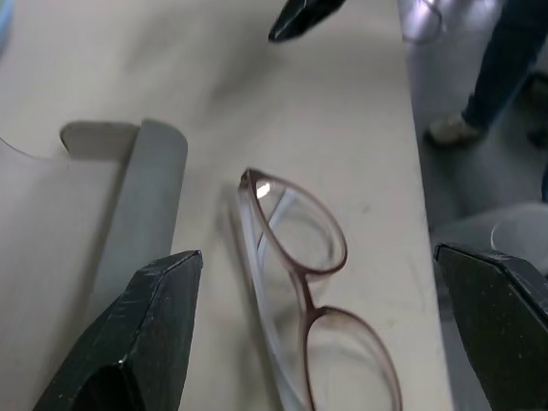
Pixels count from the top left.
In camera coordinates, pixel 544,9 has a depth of 96.3 centimetres.
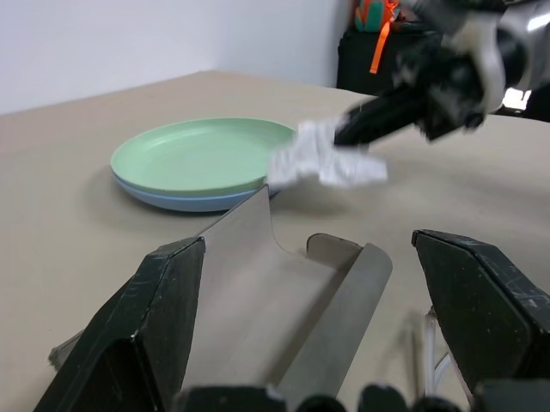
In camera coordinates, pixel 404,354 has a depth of 17.6 centimetres.
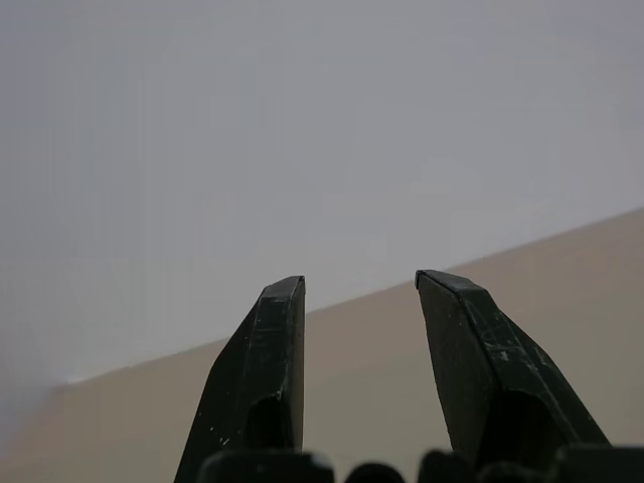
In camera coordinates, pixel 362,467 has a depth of 5.7 centimetres.
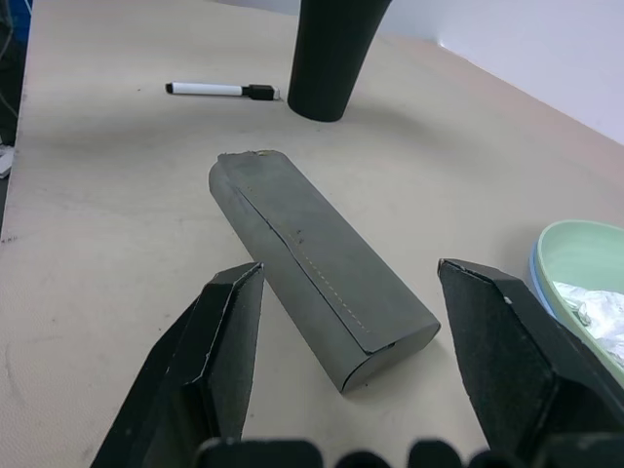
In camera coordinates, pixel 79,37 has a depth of 37.1 centimetres.
